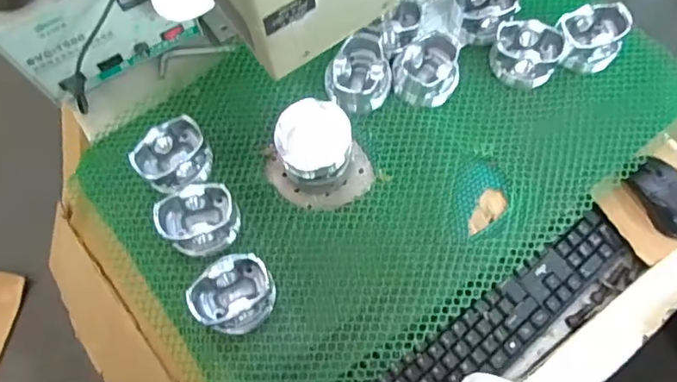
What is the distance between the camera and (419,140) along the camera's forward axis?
63.7 cm

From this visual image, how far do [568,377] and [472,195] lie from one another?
0.779 feet

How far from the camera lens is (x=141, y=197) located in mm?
649

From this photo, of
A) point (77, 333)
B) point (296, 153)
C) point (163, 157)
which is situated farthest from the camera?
point (77, 333)

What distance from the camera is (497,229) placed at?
608mm

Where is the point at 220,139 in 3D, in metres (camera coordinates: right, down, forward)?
(-0.142, -0.063, 0.658)

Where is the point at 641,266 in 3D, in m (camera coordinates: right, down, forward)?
(0.375, 0.093, 0.660)

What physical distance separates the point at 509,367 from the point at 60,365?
1165mm

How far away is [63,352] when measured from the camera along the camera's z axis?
1361 mm

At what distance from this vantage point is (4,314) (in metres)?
1.354

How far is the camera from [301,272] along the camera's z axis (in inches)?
23.37

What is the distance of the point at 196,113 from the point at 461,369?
17.48 inches

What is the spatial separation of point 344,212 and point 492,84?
0.829ft

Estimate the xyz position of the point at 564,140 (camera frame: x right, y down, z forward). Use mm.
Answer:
(271, -60, 642)

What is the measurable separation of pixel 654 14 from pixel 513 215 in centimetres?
156.0

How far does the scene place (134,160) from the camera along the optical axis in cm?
60.7

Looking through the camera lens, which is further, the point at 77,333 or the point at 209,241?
the point at 77,333

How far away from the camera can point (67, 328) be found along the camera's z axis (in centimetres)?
138.5

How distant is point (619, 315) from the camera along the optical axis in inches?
25.02

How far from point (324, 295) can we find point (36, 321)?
43.67 inches

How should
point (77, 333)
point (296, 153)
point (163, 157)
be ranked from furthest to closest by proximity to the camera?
1. point (77, 333)
2. point (163, 157)
3. point (296, 153)

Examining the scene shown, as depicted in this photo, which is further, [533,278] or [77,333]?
[77,333]

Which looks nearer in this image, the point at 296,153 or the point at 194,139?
the point at 296,153
